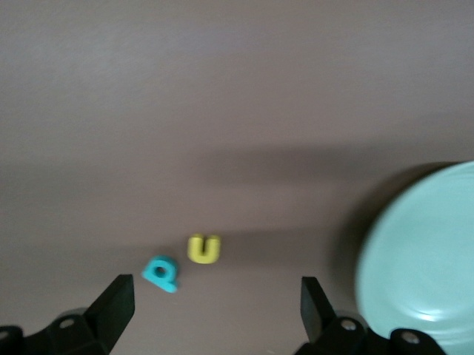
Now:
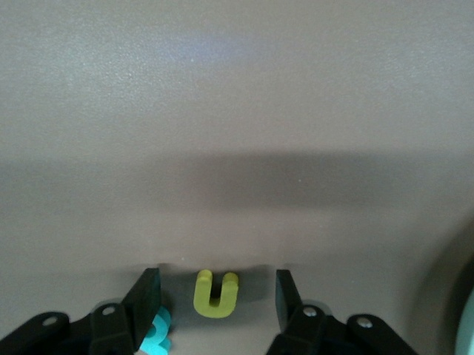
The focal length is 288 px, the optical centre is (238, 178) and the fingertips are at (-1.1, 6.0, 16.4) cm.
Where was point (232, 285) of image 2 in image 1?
[216, 241]
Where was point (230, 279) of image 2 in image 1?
[214, 238]
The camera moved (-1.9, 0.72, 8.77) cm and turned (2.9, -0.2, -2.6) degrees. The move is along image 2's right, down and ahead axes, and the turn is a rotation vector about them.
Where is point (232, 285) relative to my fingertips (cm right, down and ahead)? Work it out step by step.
In image 1: (216, 241)
Lens distortion: small
With the camera's turn undone = (216, 241) rotated by (-2.9, 0.2, 2.6) degrees = (214, 255)
Shift in y = 255 − 285 = -30 px
Pixels from centre = 255 − 178 = 77 px
Depth = (focal length × move down − pixels from centre × move ahead) ÷ shift = (288 × 0.72 − 77 × 8.77) ÷ (-30) = (207.36 − 675.29) ÷ (-30) = -467.93 ÷ (-30) = 15.6 cm
Right of the camera = (x − centre x) × depth ÷ focal length = (232 − 238) × 15.6 ÷ 288 = -0.3 cm
Down from the camera = (y − centre y) × depth ÷ focal length = (285 − 178) × 15.6 ÷ 288 = 5.8 cm
Offset = (right, down, depth) − fingertips = (-0.3, 5.8, 15.6) − (-1.1, 6.0, 16.4) = (0.8, -0.2, -0.8) cm
If I closed now, would that point be between the fingertips? yes
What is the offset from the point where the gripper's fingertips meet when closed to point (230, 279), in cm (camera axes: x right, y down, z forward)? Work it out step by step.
In image 1: (214, 238)
Lens distortion: small
With the camera's turn undone = (214, 238) rotated by (-2.9, 0.2, 2.6) degrees = (212, 252)
Shift in y = 252 − 279 = -27 px
Pixels from centre = 252 − 178 = 74 px
Depth = (focal length × move down − pixels from centre × move ahead) ÷ shift = (288 × 0.72 − 74 × 8.77) ÷ (-27) = (207.36 − 648.98) ÷ (-27) = -441.62 ÷ (-27) = 16.4 cm
Right of the camera = (x − centre x) × depth ÷ focal length = (230 − 238) × 16.4 ÷ 288 = -0.5 cm
Down from the camera = (y − centre y) × depth ÷ focal length = (279 − 178) × 16.4 ÷ 288 = 5.8 cm
Offset = (right, down, depth) − fingertips = (-0.5, 5.8, 16.4) − (-1.1, 6.0, 16.4) = (0.6, -0.2, 0.0) cm
If I closed now, would that point be between the fingertips? yes
